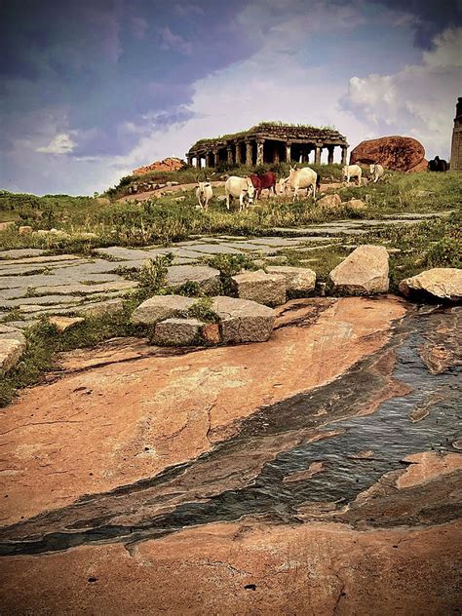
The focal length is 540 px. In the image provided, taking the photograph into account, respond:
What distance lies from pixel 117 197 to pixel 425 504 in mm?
30452

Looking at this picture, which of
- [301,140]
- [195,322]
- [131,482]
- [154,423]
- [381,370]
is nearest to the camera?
[131,482]

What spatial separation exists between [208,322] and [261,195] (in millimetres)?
17833

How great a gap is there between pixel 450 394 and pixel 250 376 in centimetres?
137

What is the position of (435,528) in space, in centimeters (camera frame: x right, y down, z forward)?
(77, 83, 204)

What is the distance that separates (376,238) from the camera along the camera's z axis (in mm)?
9336

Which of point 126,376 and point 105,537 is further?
point 126,376

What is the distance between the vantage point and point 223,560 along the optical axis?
1.93m

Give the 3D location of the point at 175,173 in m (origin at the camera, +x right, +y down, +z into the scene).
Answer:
(-3.44, -8.44, 34.03)

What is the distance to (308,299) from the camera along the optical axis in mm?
6062

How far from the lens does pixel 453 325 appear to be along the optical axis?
488 centimetres

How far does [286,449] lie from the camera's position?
2.94 metres

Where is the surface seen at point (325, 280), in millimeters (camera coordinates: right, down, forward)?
(1121, -331, 6488)

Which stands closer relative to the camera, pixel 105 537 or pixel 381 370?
pixel 105 537

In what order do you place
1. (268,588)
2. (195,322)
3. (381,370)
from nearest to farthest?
(268,588)
(381,370)
(195,322)

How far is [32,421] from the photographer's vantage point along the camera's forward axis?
346 cm

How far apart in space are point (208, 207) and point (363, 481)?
1697cm

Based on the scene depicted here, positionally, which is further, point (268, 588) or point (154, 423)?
point (154, 423)

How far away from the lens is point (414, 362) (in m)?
4.11

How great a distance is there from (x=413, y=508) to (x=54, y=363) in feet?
10.4

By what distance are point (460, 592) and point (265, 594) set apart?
0.60 metres

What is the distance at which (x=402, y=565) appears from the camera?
181 cm

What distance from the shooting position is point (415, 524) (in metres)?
2.10
